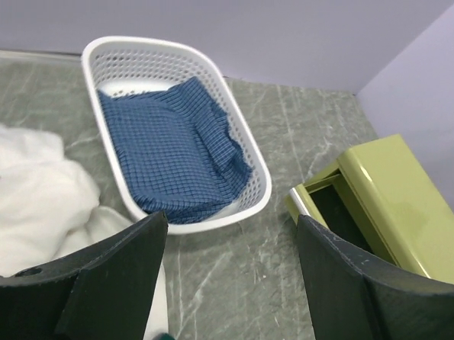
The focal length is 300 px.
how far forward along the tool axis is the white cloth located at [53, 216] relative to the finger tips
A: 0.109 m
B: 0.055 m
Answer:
A
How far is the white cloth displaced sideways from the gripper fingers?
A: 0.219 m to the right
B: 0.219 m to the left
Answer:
B
